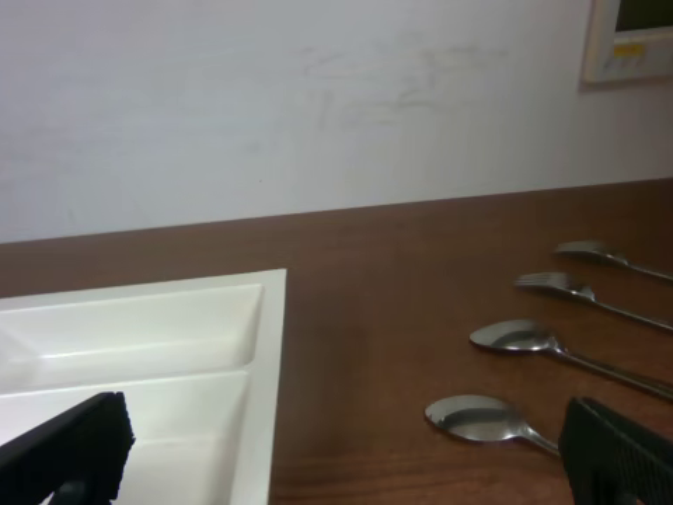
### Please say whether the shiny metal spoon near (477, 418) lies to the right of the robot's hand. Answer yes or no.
Yes.

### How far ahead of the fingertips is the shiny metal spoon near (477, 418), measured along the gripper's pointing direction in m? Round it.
Approximately 0.16 m.

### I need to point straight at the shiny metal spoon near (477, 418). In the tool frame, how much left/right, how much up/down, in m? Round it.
Right: 0.09 m; down: 0.16 m.

